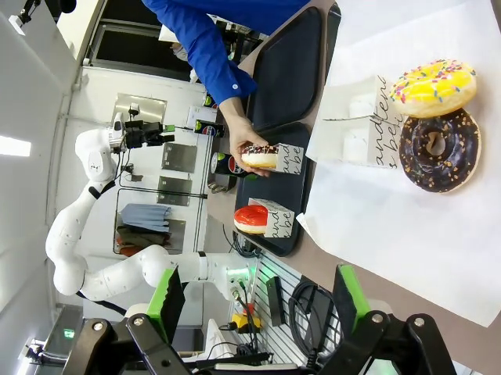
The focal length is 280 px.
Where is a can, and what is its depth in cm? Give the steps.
Pixel: (213, 129)
Edge pixels: (195, 125), (224, 131)
Apparent size = √((224 - 195)² + (131 - 125)²) = 30 px
Actual size ≈ 11.2 cm
Distance from the camera = focal length · actual size / apparent size = 280 · 11.2 / 30 = 104.5 cm
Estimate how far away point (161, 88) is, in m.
3.56
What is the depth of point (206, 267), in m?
1.17
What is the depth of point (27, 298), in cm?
223.9
